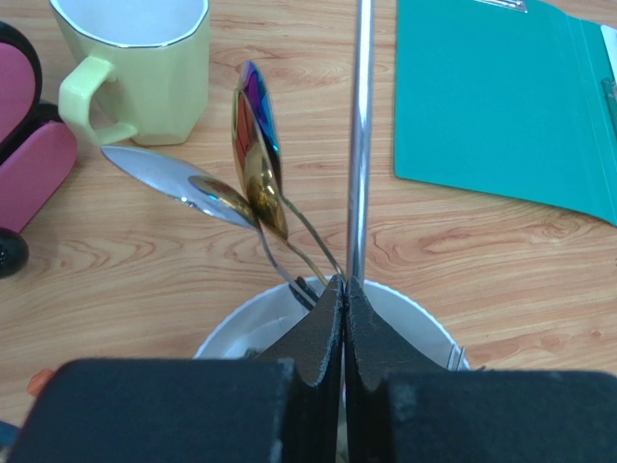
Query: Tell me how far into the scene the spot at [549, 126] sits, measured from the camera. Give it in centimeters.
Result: Somewhere near 42 cm.
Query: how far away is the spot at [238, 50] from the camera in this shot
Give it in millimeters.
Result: I'd say 396 mm.
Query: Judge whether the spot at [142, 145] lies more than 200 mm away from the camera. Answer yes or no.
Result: yes
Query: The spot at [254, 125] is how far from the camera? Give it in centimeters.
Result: 16 cm, roughly.
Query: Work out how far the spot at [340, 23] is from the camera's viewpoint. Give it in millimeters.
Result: About 436 mm from the camera.
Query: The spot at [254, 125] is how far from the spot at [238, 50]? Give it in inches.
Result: Somewhere around 11 in.
